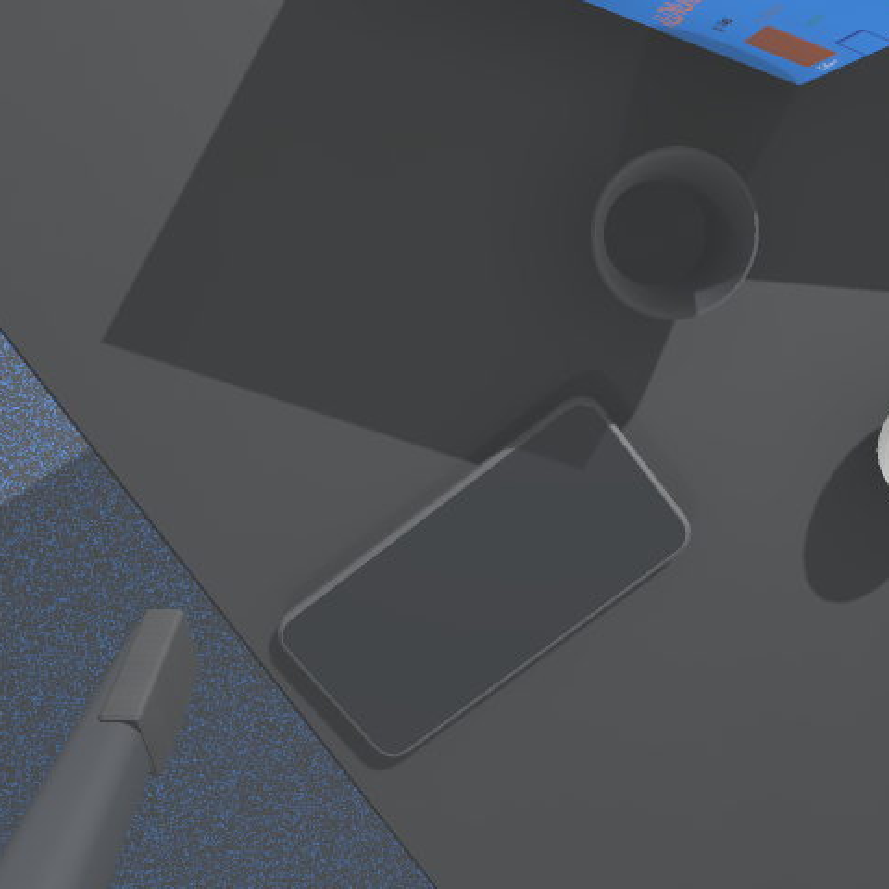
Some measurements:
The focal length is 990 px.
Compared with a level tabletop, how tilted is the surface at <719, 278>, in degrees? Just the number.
79
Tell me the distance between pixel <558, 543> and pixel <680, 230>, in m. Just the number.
0.117
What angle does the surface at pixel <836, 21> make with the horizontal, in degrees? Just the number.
90
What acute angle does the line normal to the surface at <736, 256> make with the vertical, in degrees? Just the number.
80
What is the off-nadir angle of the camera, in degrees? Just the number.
13
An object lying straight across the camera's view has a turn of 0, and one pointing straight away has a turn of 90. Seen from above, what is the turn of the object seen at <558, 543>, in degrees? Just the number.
39
